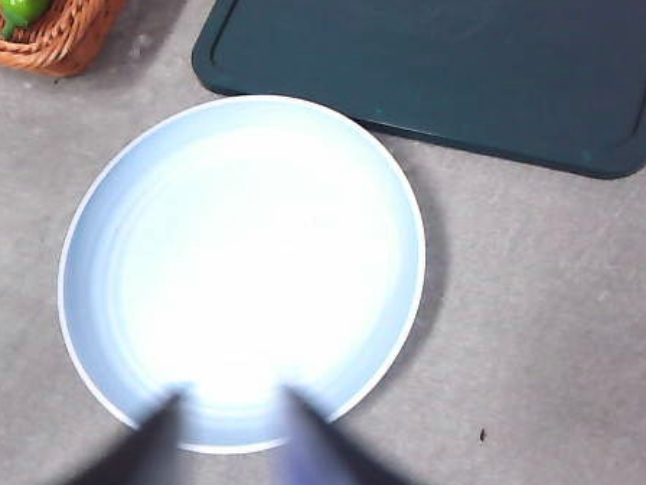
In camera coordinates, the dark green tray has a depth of 0.36 m.
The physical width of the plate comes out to 0.20 m.
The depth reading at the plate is 0.37 m.
